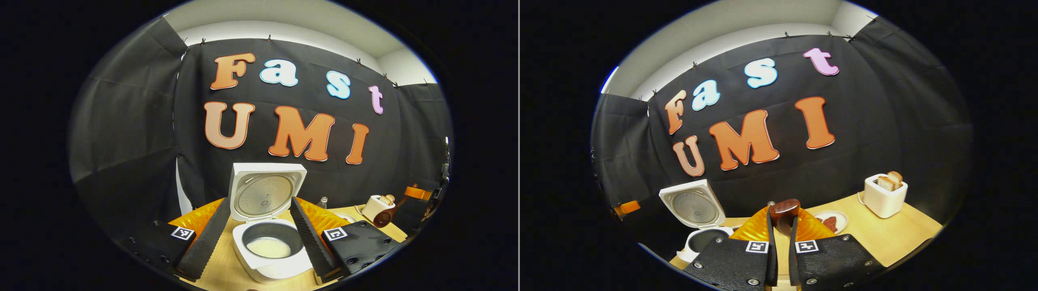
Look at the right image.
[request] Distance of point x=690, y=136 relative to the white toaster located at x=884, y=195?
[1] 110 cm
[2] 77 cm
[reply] 1
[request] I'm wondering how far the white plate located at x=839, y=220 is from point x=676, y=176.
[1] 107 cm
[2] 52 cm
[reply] 1
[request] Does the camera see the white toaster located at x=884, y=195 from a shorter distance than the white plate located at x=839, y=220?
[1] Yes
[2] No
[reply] 1
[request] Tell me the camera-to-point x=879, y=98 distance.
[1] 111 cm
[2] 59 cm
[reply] 2
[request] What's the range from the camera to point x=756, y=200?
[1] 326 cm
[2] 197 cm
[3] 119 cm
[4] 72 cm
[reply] 4
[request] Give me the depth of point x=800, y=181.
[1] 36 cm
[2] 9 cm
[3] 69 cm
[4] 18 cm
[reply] 3
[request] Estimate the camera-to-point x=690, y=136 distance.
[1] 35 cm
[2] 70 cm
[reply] 2
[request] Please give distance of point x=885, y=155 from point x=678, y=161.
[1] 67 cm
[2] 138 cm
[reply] 2
